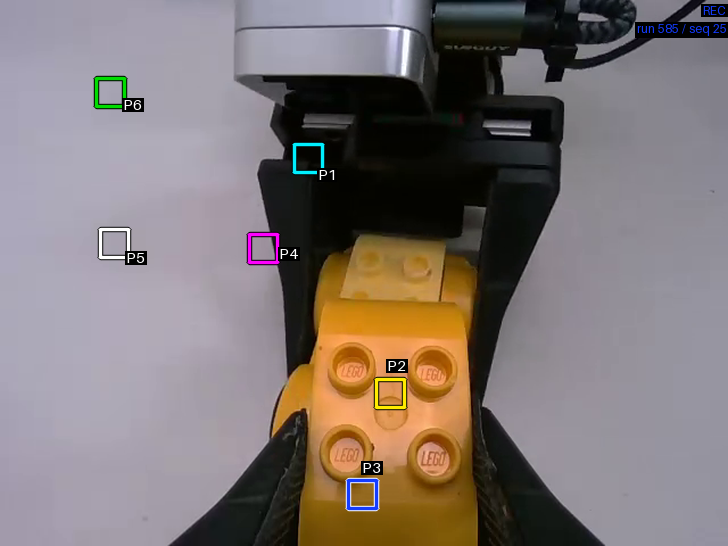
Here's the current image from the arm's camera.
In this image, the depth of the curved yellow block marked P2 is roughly 9.0 centimetres.
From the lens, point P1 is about 15.1 centimetres away.
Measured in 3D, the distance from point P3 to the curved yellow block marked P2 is 1.9 centimetres.
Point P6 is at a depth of 29.3 centimetres.
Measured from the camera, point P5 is 21.5 centimetres away.
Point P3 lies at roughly 8.2 centimetres from the camera.
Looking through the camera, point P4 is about 21.1 centimetres away.
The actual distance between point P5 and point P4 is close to 7.5 centimetres.
